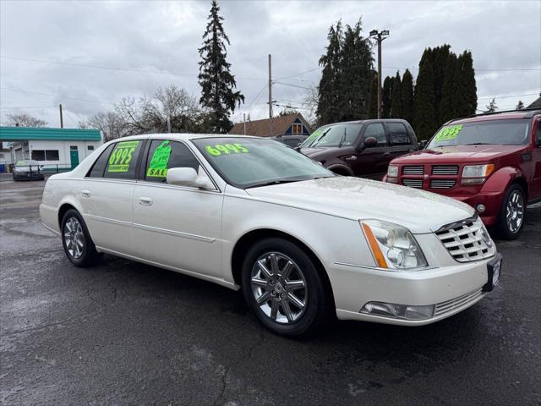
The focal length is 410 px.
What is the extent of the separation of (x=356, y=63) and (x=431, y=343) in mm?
45946

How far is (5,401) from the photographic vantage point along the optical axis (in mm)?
2361

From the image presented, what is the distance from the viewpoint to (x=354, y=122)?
29.1 ft

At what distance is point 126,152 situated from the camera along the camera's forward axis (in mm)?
4445

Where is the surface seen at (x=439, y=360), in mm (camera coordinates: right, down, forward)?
(1099, 1028, 2682)

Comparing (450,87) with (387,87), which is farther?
(387,87)

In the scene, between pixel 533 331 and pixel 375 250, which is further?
pixel 533 331

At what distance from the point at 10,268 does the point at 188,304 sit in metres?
2.83

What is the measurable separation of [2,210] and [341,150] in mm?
9125

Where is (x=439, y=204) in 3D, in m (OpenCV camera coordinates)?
(1.28, 0.01, 3.10)

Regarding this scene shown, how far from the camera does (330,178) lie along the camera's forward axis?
3965 mm

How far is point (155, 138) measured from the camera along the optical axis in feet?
13.9

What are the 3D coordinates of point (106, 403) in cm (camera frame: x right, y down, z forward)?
(-92, 113, 231)

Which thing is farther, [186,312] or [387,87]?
[387,87]

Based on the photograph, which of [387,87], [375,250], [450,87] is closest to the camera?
[375,250]

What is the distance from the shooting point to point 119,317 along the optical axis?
3.50 m

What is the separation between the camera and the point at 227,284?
3377 millimetres

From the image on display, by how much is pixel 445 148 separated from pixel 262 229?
15.8 ft

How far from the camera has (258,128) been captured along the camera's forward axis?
2115 inches

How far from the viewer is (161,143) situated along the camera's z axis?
4.13 metres

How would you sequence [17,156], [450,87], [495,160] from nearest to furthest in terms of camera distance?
[495,160]
[450,87]
[17,156]

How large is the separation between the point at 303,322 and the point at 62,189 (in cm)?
369

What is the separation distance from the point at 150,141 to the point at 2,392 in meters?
2.53
